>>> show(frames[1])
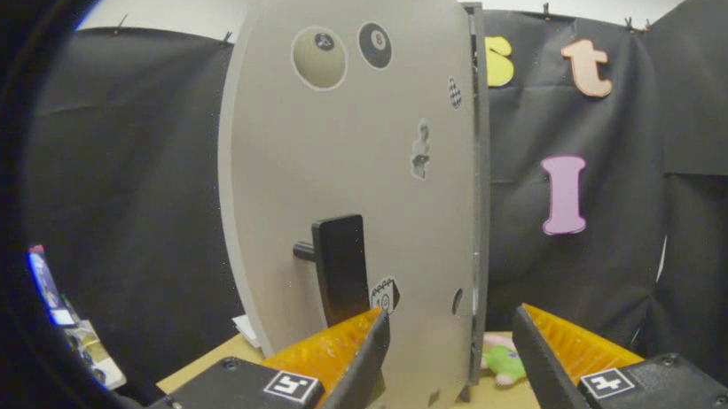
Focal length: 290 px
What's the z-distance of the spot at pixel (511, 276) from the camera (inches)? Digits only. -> 36.3
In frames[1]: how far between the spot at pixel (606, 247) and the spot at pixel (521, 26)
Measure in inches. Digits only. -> 41.0
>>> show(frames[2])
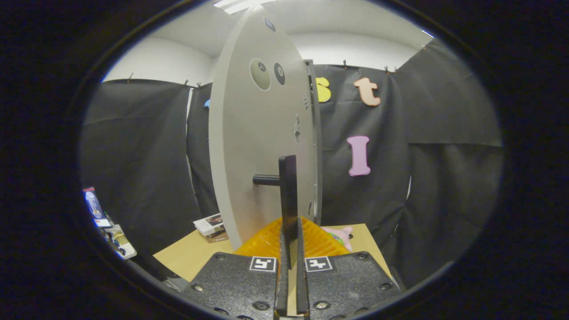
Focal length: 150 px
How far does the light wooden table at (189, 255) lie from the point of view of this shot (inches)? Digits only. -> 6.8
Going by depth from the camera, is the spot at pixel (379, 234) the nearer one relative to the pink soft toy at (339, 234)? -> No
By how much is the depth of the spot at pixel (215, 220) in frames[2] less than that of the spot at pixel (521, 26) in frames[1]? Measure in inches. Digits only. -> 20.1
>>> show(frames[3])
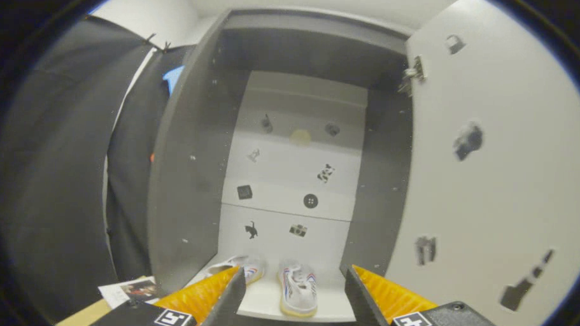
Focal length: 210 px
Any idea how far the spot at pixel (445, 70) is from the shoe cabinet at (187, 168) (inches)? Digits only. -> 16.2
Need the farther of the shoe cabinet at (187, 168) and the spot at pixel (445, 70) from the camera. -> shoe cabinet at (187, 168)
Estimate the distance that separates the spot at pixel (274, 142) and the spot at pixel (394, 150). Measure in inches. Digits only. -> 12.0
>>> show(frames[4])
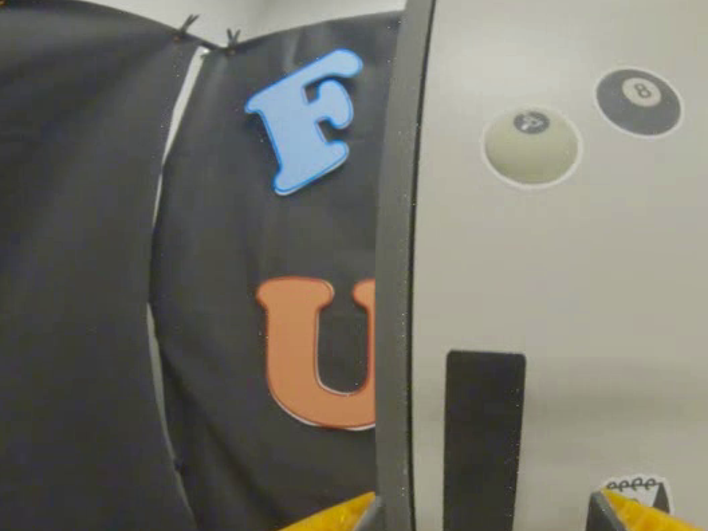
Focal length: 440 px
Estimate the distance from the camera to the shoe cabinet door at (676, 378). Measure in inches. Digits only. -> 5.9
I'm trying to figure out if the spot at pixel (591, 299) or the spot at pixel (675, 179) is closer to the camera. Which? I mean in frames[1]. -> spot at pixel (675, 179)
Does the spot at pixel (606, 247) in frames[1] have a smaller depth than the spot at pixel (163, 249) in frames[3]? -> No
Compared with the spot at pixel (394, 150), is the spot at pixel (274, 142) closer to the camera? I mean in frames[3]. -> No
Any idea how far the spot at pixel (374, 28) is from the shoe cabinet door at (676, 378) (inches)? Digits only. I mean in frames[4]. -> 39.5
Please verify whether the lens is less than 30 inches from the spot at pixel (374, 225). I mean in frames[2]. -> Yes
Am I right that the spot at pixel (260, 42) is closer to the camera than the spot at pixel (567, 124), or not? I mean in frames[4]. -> No
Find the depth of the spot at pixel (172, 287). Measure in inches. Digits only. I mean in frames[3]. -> 9.4
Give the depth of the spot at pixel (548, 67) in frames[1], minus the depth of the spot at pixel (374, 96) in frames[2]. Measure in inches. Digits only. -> 18.3
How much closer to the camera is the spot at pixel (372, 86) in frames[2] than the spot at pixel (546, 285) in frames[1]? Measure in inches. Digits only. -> 22.6
